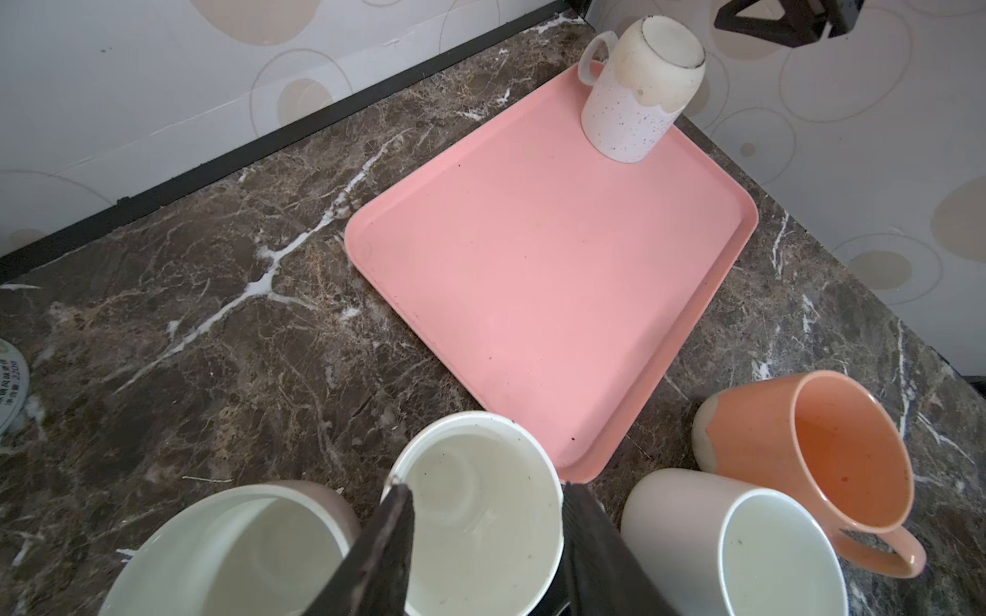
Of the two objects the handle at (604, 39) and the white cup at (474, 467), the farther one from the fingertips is the handle.
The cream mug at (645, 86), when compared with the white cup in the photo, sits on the right.
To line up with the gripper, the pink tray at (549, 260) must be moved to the left in this image.
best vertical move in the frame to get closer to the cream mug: up
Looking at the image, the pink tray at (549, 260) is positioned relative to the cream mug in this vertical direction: down.
